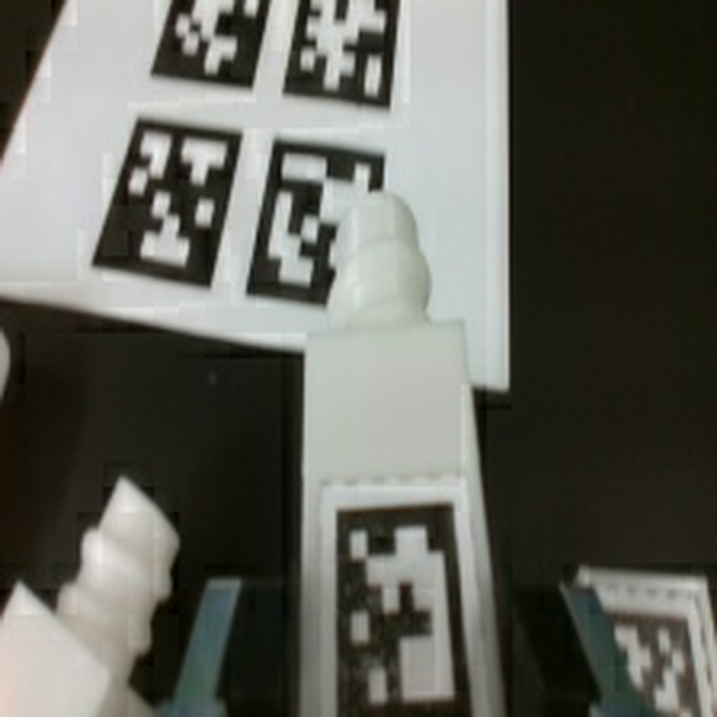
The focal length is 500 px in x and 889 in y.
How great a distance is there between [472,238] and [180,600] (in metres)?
0.125

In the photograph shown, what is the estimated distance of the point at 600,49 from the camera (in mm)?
227

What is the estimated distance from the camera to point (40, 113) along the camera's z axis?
0.729ft

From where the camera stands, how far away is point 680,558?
0.156 m

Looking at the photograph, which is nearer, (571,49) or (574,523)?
(574,523)

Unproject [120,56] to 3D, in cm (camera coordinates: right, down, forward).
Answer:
(-11.1, -7.6, 23.2)

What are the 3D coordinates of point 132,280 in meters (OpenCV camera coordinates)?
(-0.088, -0.016, 0.193)

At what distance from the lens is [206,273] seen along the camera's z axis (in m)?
0.193

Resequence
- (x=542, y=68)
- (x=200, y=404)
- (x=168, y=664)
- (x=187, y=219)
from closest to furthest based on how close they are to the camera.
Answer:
(x=168, y=664) < (x=200, y=404) < (x=187, y=219) < (x=542, y=68)

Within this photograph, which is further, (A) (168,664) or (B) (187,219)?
(B) (187,219)

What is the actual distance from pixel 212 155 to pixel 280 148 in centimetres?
2.8

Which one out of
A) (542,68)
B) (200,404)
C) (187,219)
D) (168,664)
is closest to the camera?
(168,664)

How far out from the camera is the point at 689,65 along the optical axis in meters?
0.223

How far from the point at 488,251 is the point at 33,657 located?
0.159 metres

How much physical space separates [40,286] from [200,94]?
0.255ft

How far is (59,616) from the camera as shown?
12.8cm

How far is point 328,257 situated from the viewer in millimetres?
194

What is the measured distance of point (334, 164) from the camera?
0.209 meters

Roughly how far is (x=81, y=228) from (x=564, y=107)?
20.0 cm

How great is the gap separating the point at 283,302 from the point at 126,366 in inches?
2.23

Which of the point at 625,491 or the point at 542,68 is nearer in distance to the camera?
the point at 625,491

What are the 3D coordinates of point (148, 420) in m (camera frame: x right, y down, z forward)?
(-0.074, 0.013, 0.174)

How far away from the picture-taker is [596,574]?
0.410ft
